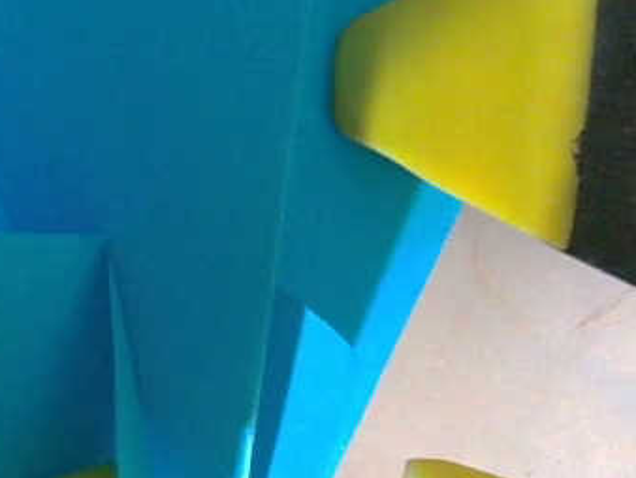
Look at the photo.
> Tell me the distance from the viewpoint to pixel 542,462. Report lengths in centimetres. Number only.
18.3
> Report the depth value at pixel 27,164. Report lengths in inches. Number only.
3.2
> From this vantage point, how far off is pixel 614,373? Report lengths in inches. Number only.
7.6
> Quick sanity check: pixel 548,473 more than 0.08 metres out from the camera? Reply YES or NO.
YES
